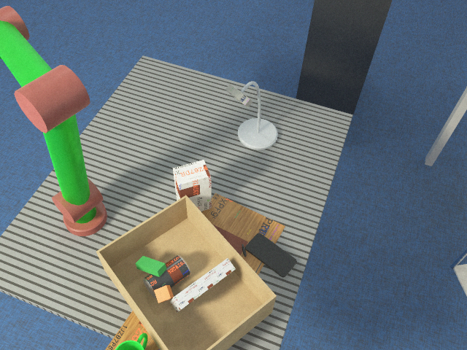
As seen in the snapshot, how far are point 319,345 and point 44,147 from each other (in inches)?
73.19

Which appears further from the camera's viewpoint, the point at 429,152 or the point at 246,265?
the point at 429,152

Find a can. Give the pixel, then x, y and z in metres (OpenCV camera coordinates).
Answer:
(169, 275), at (-0.177, 0.278, 1.269)

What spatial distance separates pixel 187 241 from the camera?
1403 millimetres

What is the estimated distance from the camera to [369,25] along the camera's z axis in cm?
209.4

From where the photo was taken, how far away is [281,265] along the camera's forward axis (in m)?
1.360

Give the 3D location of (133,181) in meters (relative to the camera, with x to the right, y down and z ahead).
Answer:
(-0.334, 0.021, 1.540)

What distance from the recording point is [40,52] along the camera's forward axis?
3182mm

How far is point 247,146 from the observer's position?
163.2cm

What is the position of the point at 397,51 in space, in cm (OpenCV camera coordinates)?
(117.9, -89.1, 330.2)

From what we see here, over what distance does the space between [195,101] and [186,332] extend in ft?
2.916

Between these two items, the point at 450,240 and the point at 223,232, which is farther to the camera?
the point at 450,240

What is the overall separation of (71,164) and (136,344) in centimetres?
46.8

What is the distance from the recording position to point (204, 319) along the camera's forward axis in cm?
126.1

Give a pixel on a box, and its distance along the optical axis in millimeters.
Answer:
[194,184], 1341 millimeters

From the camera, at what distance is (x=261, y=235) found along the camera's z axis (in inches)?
55.79

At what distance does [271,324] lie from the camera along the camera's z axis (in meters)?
1.264

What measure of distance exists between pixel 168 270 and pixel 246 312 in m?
0.244

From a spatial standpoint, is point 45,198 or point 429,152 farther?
point 429,152
